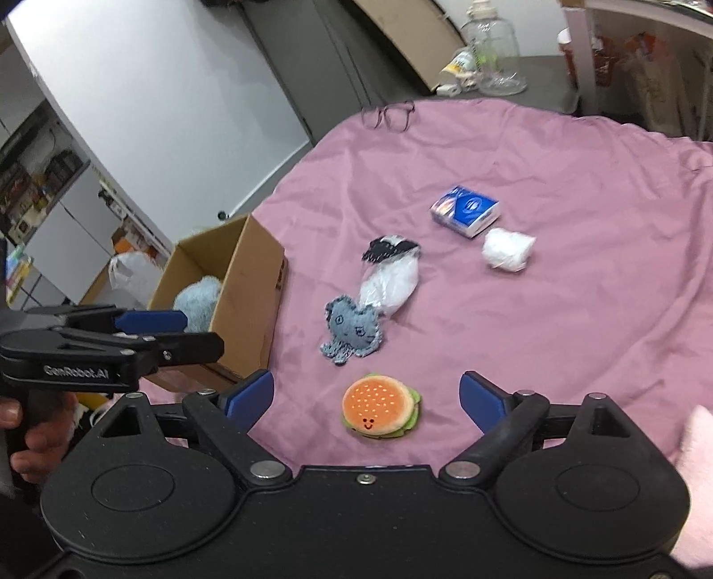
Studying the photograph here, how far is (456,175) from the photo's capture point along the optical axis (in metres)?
0.430

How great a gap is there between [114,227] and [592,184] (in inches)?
107.03

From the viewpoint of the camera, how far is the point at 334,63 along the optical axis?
1.172 meters

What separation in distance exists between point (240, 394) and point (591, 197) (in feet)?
1.300

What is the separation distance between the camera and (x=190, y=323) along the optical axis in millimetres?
360

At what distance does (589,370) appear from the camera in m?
0.215

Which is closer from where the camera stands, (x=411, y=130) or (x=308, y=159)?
(x=411, y=130)

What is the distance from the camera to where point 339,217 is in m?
0.467

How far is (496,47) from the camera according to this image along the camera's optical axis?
51.7cm

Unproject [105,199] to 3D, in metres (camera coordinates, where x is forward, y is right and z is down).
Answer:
(1.236, -1.305, -0.474)

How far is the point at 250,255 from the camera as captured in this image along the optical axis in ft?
1.212

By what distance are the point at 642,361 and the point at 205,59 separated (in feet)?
5.575

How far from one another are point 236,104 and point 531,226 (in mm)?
1502

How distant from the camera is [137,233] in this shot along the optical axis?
1.586 meters

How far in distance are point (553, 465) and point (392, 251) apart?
1.026ft

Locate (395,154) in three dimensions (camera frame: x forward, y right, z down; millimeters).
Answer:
(505, 46, -225)

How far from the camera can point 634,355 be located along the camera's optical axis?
0.187 metres

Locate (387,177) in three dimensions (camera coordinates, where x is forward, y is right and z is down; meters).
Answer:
(0.480, 0.032, -0.176)

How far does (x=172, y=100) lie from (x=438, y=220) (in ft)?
4.436

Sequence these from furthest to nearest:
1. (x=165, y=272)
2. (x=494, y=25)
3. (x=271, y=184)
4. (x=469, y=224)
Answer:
1. (x=271, y=184)
2. (x=494, y=25)
3. (x=165, y=272)
4. (x=469, y=224)

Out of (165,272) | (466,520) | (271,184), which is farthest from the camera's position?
(271,184)

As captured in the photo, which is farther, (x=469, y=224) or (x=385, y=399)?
(x=469, y=224)

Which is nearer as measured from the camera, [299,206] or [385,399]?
[385,399]
